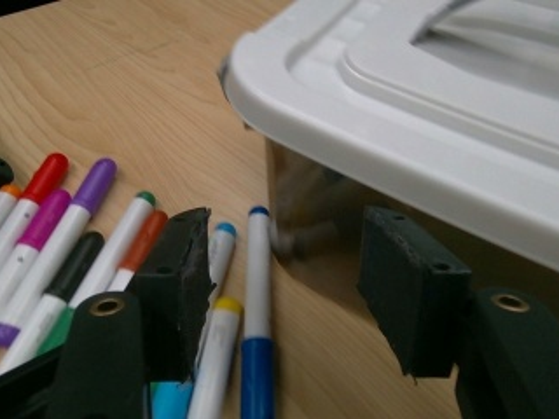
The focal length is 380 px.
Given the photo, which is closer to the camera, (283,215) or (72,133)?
(283,215)

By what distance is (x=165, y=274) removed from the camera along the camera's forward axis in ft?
0.230

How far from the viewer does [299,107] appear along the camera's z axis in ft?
0.468

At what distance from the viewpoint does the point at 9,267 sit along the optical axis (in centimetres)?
20.4

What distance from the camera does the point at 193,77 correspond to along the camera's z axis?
13.79 inches

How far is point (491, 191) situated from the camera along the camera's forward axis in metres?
0.124

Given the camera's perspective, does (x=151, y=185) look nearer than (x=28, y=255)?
No

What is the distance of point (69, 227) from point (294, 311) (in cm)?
14.5

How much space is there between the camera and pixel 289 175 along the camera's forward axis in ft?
0.574

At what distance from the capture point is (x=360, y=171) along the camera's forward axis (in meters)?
0.139

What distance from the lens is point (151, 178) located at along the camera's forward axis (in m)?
0.271

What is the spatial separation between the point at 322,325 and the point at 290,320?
0.018 meters

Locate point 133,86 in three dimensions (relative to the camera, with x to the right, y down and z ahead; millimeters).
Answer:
(-132, -112, 335)

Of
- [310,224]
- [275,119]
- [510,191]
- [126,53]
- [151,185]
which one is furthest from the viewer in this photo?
[126,53]

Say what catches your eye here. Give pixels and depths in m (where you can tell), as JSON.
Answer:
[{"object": "white-lidded clear box", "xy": [428, 114]}, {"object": "blue marker", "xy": [257, 288], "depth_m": 0.210}]

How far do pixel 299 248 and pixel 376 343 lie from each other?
0.067 metres

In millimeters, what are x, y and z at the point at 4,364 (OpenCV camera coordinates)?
(-134, 75, 175)

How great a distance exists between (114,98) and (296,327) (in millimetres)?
250
